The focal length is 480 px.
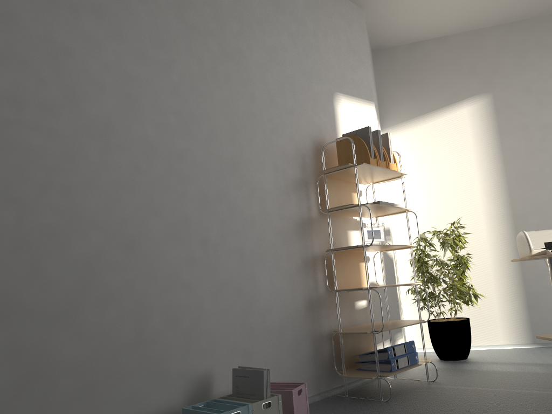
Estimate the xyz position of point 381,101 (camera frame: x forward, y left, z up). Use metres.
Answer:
(4.81, -1.06, 1.06)

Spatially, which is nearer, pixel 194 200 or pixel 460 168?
pixel 194 200

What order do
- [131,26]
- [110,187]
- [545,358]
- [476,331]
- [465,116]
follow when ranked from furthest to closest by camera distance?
[465,116]
[476,331]
[545,358]
[131,26]
[110,187]

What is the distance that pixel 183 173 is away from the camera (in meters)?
2.42

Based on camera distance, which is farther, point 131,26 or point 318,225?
point 318,225

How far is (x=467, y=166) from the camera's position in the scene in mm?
4484

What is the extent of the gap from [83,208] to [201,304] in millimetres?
740

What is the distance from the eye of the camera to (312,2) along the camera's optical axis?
3.58 metres

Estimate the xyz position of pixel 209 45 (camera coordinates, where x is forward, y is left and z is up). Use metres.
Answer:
(2.71, 0.38, 0.92)

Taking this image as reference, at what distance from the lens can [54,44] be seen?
2.04m

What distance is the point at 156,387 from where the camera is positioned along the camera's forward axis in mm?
2103

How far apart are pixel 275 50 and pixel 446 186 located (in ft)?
7.45

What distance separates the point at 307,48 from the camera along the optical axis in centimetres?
342

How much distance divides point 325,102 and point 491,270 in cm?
222

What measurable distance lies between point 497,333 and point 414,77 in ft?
8.29

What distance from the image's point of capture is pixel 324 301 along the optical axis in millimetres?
3063

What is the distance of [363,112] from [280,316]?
1897 millimetres

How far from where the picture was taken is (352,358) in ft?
10.0

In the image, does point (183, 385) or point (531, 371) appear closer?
point (183, 385)

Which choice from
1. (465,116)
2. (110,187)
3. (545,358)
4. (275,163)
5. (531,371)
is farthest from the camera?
(465,116)

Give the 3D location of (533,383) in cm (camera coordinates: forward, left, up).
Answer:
(281, -151, -104)

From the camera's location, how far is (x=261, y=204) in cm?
280

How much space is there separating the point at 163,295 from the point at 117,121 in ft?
2.71
